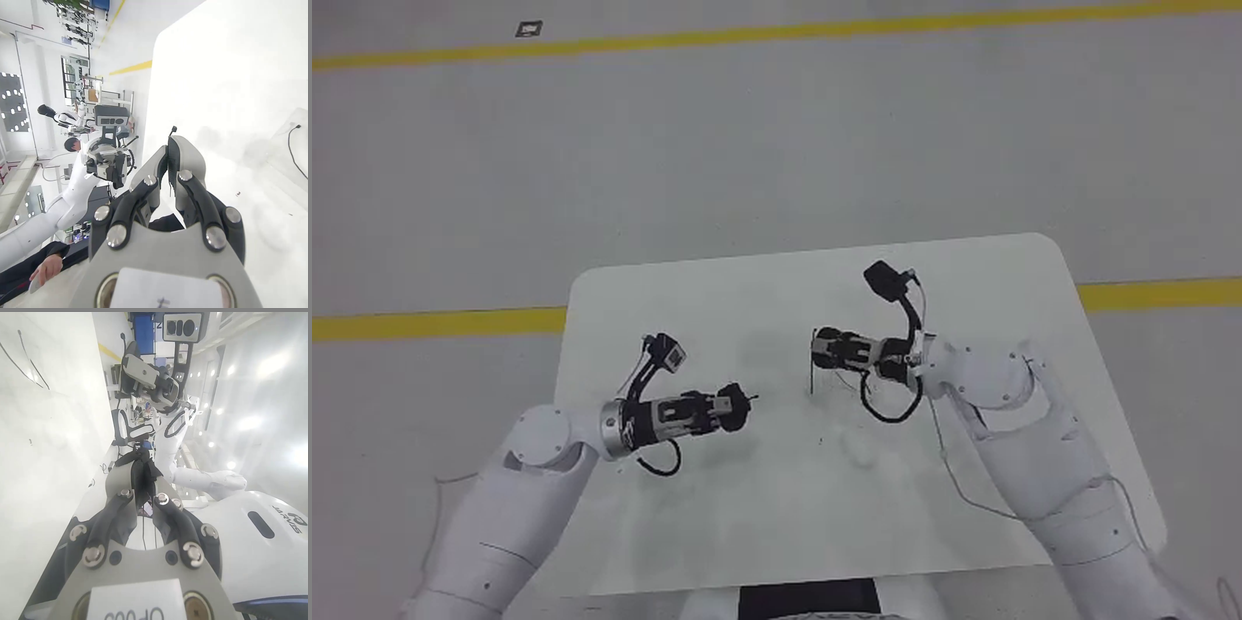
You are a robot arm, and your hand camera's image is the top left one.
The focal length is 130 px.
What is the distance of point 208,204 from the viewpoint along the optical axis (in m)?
0.069

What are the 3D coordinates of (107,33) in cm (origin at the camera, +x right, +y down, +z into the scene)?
(-139.7, -371.4, 386.7)

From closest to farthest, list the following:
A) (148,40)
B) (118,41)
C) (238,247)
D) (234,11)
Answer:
(238,247)
(234,11)
(148,40)
(118,41)

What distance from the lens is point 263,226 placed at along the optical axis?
208mm

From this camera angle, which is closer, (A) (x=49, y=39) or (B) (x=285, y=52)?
(B) (x=285, y=52)

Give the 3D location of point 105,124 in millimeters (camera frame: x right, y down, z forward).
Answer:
(-104, -67, 294)

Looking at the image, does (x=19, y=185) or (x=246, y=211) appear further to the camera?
(x=19, y=185)

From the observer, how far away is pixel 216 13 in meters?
0.240

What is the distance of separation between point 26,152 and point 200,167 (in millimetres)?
7747

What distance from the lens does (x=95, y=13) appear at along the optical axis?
12.374ft

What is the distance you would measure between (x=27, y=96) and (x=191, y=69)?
6816mm

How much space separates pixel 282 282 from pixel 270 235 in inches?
2.56

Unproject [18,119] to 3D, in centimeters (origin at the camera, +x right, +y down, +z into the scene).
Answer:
(-502.3, -133.9, 536.3)

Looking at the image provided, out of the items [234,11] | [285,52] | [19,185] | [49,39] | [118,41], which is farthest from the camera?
[19,185]

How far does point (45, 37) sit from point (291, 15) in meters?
6.889

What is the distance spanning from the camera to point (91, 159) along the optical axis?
291 mm

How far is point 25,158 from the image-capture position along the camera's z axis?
593.5 cm

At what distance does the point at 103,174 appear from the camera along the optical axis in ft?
0.839

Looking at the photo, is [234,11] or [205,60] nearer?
[234,11]

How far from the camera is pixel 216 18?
242 mm

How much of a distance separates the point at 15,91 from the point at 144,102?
5.605m

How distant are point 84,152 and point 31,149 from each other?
7.299 meters

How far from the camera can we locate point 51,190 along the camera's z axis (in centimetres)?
591.1
